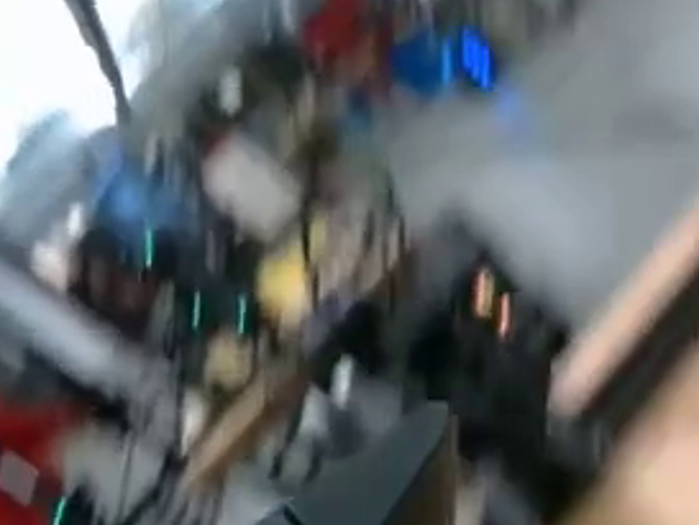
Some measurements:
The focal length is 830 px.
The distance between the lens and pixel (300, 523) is 7 centimeters.
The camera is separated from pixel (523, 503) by 77 centimeters.
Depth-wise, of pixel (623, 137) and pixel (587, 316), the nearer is pixel (587, 316).
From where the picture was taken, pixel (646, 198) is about 324 centimeters away.
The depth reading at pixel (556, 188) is 417 centimeters.
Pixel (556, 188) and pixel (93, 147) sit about 236 centimeters from each other.
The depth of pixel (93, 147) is 459 centimeters.
